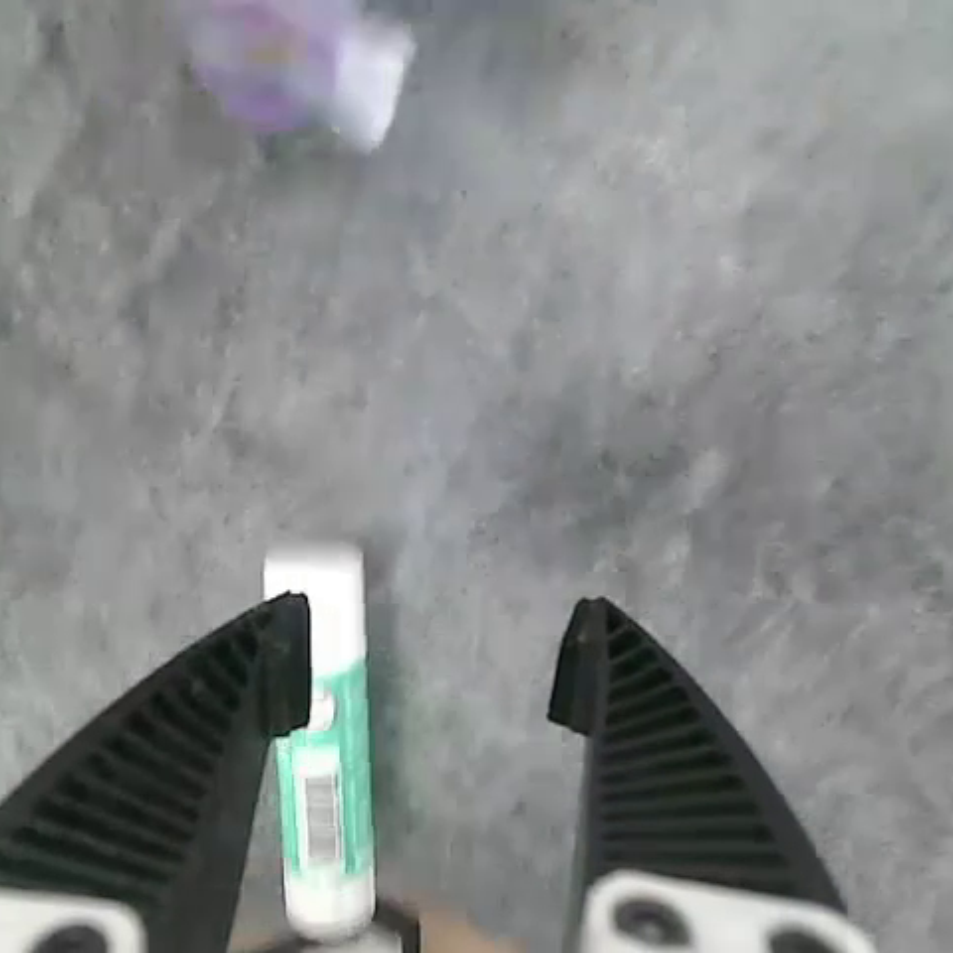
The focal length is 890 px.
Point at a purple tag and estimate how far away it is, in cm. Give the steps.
Position in the image: (294, 48)
Edges: (187, 39), (401, 84)
Apparent size = √((401 − 187)² + (84 − 39)²) = 219 px
Real size ≈ 4.2 cm
Depth = focal length × real size ÷ apparent size = 890 × 4.2 ÷ 219 = 17.1 cm
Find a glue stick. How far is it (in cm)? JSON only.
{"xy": [316, 797], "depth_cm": 17.9}
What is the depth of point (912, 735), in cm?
19.4
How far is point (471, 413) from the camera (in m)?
0.183
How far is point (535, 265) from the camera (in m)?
0.179
